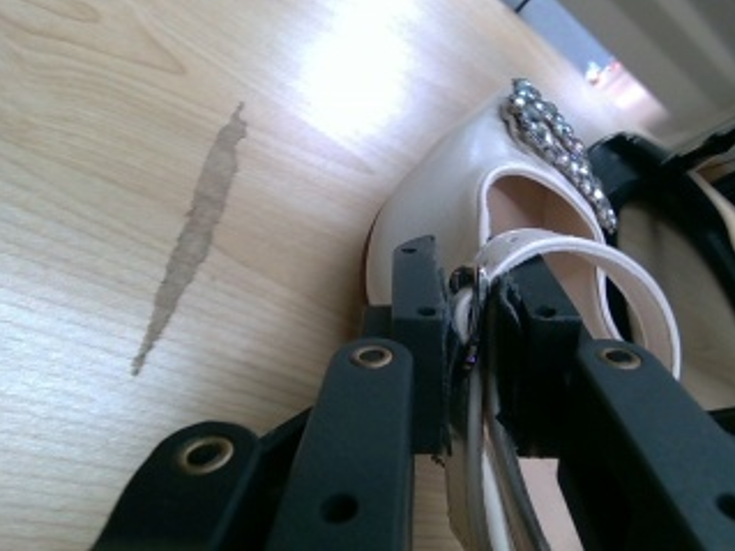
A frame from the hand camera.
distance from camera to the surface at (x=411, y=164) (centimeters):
20.9
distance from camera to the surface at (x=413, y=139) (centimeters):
21.5
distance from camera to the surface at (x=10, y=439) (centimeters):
10.6
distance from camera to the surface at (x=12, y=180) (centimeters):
12.3
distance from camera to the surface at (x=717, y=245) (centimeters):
36.6
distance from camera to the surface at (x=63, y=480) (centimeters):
10.8
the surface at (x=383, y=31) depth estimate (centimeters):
23.1
